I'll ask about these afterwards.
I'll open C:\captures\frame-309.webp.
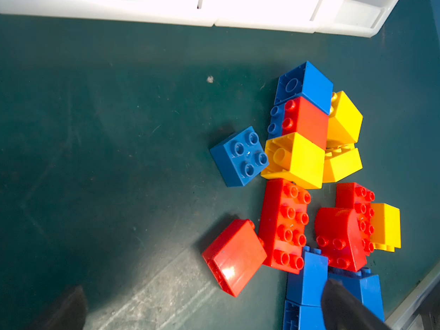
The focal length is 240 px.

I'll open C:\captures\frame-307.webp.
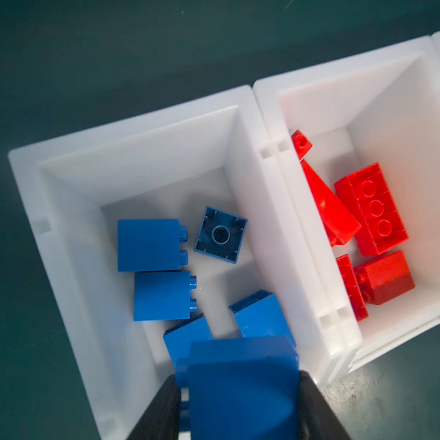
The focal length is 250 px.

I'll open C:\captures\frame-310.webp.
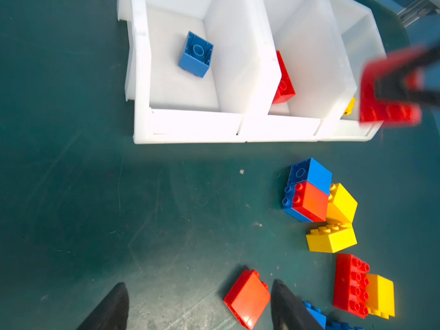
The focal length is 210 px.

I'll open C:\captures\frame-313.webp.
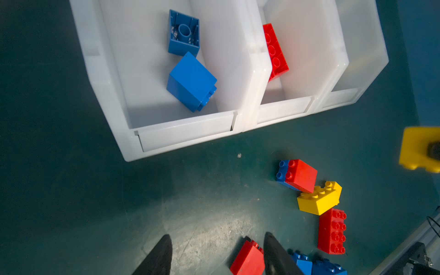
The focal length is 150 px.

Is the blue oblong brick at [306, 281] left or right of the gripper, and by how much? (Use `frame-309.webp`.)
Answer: 8.8 cm right
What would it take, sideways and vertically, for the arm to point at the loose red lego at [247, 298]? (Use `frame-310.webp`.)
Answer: 4.8 cm right, 11.1 cm down
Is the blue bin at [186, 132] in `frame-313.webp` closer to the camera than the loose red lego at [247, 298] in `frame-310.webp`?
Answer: Yes
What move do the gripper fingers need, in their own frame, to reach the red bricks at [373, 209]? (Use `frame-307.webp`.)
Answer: 11.4 cm right, 1.3 cm up, 12.5 cm forward
